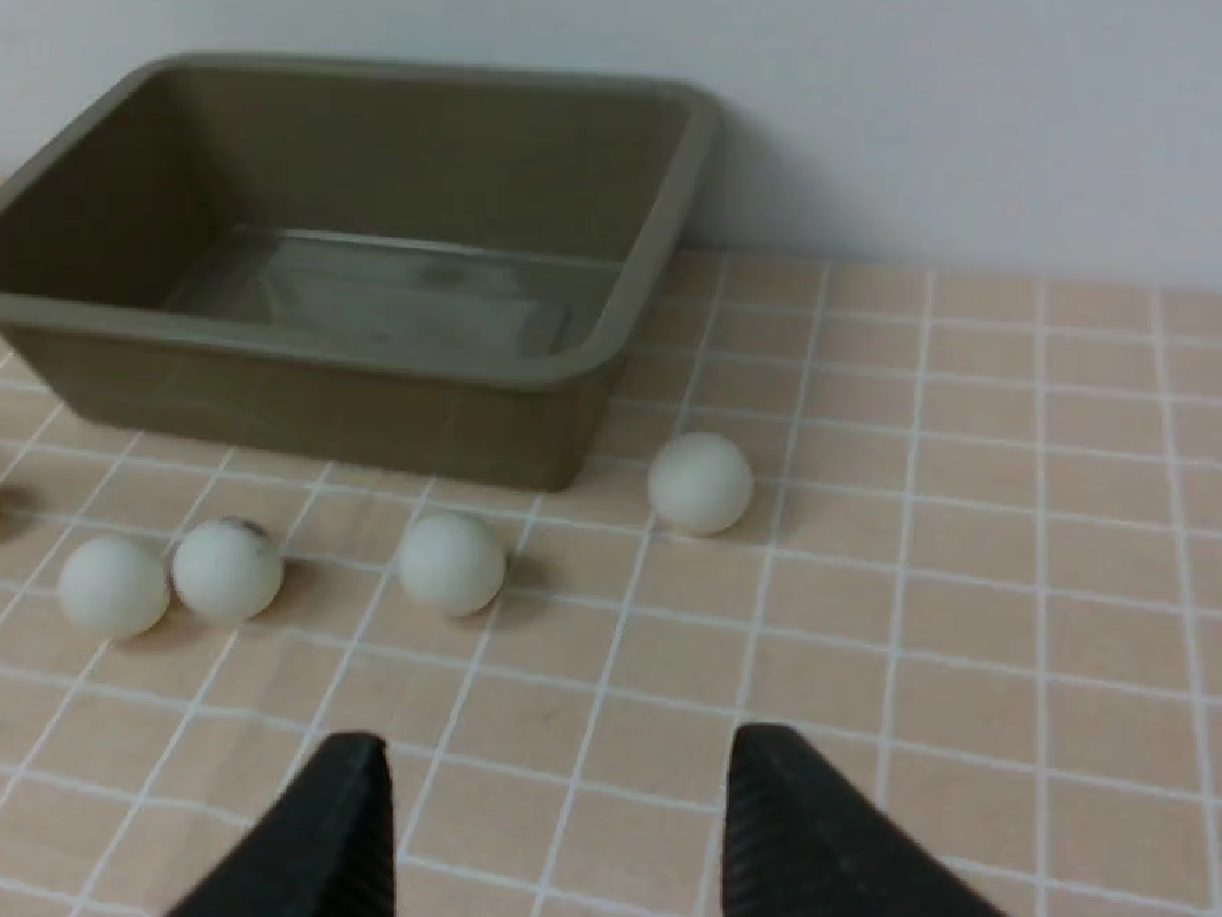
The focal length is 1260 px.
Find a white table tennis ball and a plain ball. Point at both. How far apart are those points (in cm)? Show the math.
White table tennis ball: at (700, 473), depth ~ 47.4 cm
Plain ball: at (112, 577), depth ~ 46.4 cm
Offset across the image ~ 22.1 cm
Depth offset = 47.4 - 46.4 = 1.0 cm
Straight-line distance = sqrt(offset across the image**2 + depth offset**2) = sqrt(22.1**2 + 1.0**2) = 22.1 cm
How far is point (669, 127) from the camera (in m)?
0.587
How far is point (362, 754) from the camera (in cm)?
10.9
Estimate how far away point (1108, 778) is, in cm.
40.4
